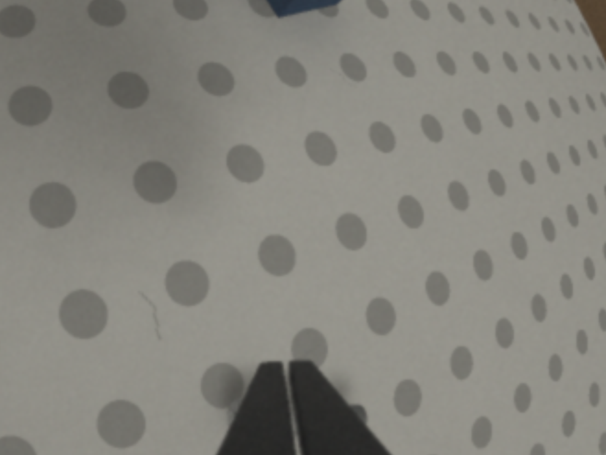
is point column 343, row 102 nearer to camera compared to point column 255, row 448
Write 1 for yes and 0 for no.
0

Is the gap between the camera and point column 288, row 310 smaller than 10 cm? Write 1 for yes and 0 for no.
0

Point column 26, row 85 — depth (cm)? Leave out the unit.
13.7

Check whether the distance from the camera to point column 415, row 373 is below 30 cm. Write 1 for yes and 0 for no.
1

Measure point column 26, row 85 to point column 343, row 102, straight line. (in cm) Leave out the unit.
11.8

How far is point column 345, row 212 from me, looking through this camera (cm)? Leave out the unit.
18.5

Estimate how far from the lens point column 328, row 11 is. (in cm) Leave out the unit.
21.0

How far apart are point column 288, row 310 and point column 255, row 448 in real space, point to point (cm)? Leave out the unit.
9.2

